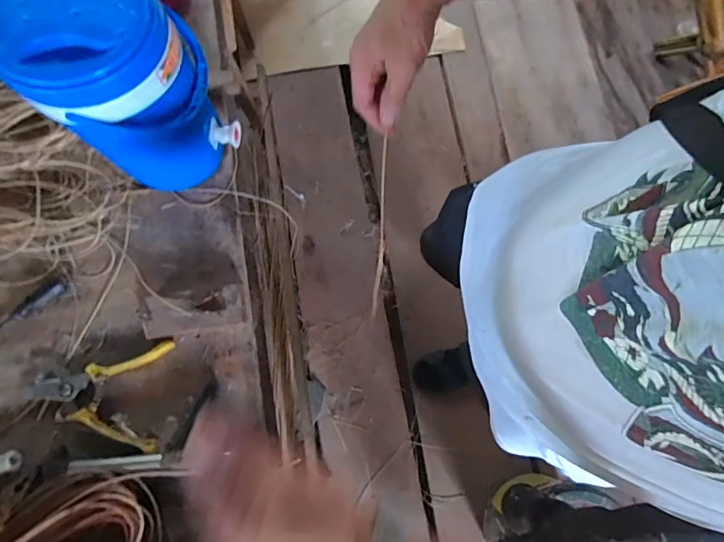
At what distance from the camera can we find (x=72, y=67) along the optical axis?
1.503 ft

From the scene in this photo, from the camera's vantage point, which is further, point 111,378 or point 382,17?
point 111,378

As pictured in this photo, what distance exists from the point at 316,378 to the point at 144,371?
0.67 metres

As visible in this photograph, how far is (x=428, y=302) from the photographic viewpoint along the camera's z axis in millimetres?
1359

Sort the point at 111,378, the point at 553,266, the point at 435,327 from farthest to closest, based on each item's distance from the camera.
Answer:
1. the point at 435,327
2. the point at 111,378
3. the point at 553,266

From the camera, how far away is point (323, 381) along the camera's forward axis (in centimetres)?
126.5

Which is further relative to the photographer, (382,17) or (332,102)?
(332,102)

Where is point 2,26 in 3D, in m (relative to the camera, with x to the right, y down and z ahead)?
(-0.346, -0.238, 0.457)

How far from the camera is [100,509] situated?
53.9 cm

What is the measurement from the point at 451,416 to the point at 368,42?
1093mm

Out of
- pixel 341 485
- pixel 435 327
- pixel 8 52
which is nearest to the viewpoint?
pixel 8 52

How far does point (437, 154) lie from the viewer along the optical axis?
4.650 feet

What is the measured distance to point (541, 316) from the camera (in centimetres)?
31.8

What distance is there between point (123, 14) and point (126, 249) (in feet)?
1.05

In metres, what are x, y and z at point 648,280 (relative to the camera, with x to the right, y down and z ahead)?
(0.156, 0.005, 0.231)

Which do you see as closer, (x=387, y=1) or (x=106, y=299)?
(x=387, y=1)

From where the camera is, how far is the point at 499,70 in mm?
1437

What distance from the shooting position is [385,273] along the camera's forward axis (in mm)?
1362

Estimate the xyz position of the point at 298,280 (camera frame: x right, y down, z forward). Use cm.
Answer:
(-18.1, 2.5, 132.3)

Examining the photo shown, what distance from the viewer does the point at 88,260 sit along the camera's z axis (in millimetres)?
670

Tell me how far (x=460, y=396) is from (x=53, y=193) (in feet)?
3.49

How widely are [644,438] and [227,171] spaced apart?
0.63 m

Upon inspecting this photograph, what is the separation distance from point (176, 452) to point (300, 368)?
2.268 feet
